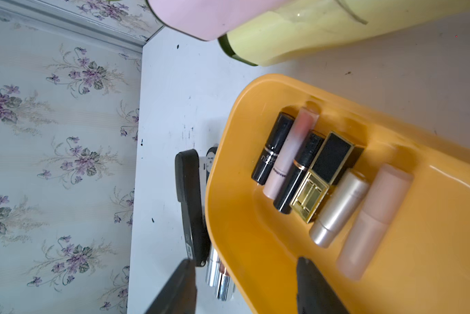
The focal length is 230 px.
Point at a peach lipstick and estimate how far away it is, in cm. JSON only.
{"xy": [373, 221], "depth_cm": 16.1}
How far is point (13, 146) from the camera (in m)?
0.515
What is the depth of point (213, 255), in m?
0.298
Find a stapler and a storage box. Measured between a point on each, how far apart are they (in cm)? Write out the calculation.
Stapler: at (190, 193), depth ≈ 30.4 cm
Storage box: at (445, 257), depth ≈ 14.6 cm
Gap across the image ≈ 19.7 cm
Depth gap = 30.4 - 14.6 = 15.8 cm
Distance = √(gap across the image² + depth gap²) = √(19.7² + 15.8²) = 25.3 cm
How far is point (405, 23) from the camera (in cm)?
14.9
